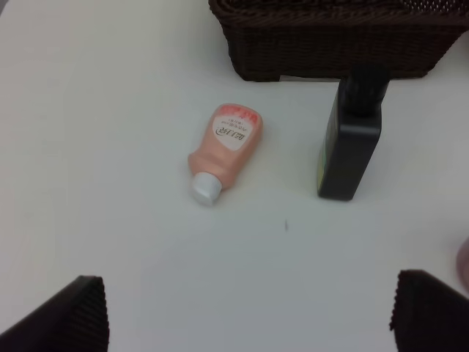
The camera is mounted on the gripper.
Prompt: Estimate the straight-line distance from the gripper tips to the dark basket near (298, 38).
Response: Approximately 15.4 in

